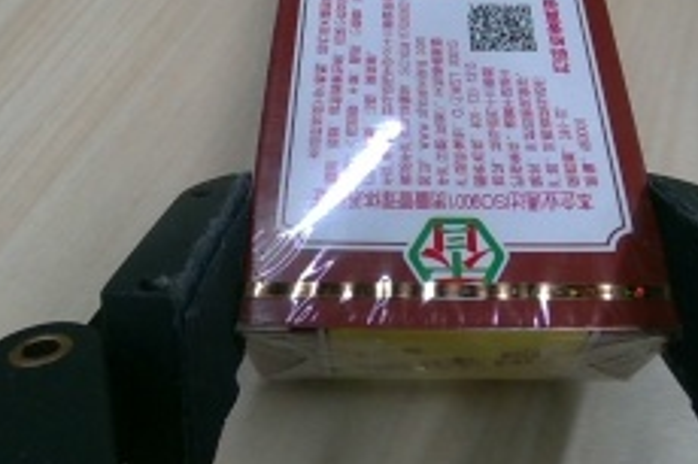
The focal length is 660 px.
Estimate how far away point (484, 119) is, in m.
0.09
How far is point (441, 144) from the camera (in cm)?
8.6
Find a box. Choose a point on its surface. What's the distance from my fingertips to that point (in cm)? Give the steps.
Where the fingertips would meet: at (444, 222), depth ≈ 11.4 cm
Box: at (444, 74), depth ≈ 9.3 cm
Forward = object depth − fingertip depth = 9.3 − 11.4 = -2.1 cm
Right of the fingertips ≈ -0.2 cm
Down from the fingertips ≈ -2.2 cm
Distance = √(forward² + right² + down²) = √((-2.1)² + (-0.2)² + (-2.2)²) = 3.0 cm
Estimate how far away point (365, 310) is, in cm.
7.5
